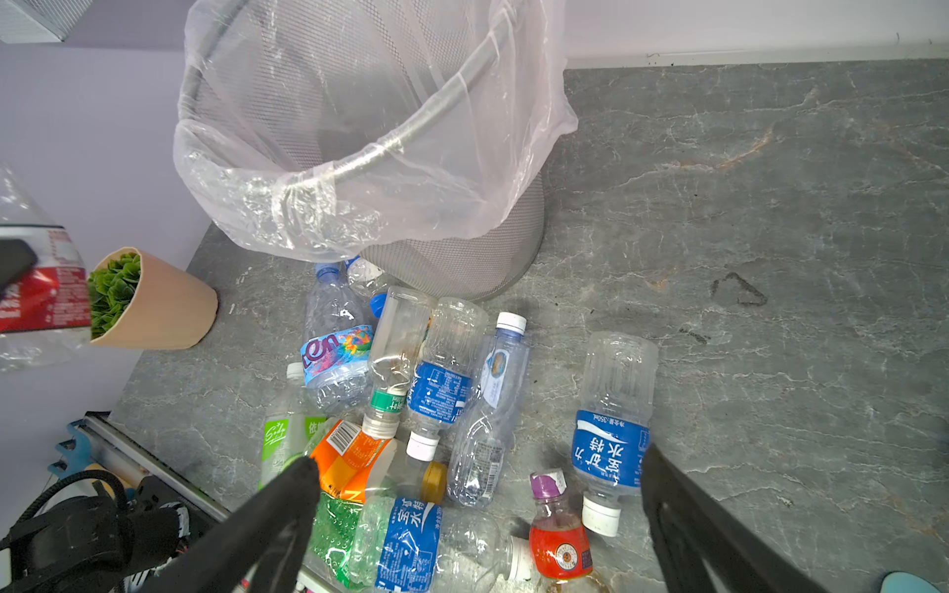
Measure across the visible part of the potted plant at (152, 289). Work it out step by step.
True size ≈ 12.9 cm
Edges: (151, 348), (154, 256)
Size in pixels = √((154 − 151)² + (348 − 256)²) = 92 px
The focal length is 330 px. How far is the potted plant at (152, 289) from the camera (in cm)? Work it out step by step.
Distance = focal length × true size / size in pixels = 330 × 12.9 / 92 = 46.3 cm
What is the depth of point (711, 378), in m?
0.33
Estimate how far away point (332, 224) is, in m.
0.18
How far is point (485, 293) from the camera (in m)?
0.41
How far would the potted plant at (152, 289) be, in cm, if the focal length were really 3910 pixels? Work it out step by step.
Distance = focal length × true size / size in pixels = 3910 × 12.9 / 92 = 548.2 cm
